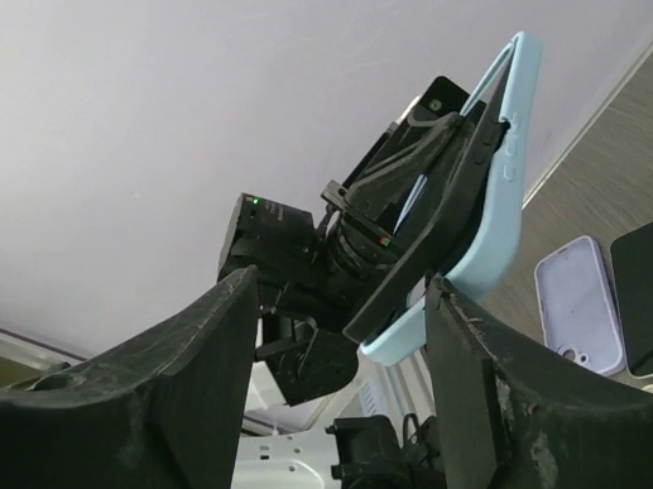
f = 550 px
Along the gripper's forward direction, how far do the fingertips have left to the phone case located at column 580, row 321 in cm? 18.0 centimeters
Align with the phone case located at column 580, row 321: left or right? right
